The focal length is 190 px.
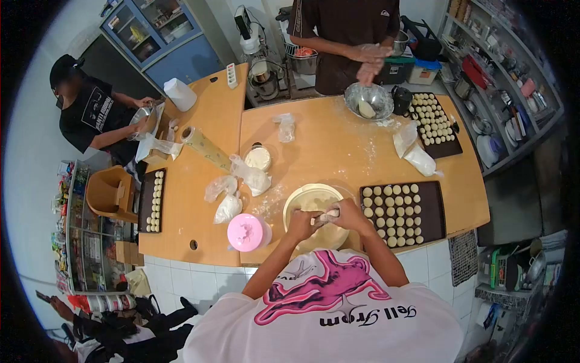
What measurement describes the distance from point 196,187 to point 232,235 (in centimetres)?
42.7

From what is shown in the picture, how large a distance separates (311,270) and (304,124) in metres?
0.618

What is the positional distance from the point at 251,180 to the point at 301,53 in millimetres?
1226

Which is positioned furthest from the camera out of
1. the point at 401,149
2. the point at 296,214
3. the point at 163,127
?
the point at 163,127

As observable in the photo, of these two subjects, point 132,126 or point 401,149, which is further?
point 132,126

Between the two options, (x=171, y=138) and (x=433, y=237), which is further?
(x=171, y=138)

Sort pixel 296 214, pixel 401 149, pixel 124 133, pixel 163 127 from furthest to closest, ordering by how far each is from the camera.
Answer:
pixel 163 127, pixel 124 133, pixel 401 149, pixel 296 214

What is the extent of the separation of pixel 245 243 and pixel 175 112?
3.269 feet

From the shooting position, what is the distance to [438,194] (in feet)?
1.876

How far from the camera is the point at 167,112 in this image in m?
0.955

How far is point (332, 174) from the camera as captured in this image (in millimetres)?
700

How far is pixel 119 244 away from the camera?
4.471 ft

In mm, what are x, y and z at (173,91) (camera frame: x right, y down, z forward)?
(-693, -543, 847)

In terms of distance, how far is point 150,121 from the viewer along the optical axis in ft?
2.403

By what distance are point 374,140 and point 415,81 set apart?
1.603 metres

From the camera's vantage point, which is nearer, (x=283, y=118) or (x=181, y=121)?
(x=283, y=118)

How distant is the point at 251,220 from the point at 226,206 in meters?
0.191

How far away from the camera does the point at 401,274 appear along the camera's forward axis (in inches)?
13.45

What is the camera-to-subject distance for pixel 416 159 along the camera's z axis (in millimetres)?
618

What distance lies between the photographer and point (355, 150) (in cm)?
70.7

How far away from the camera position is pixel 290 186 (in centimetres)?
72.3

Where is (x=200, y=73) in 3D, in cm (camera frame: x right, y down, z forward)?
(-88.9, -107.6, 144.2)

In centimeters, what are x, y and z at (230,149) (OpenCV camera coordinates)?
(-27.6, -15.4, 81.6)
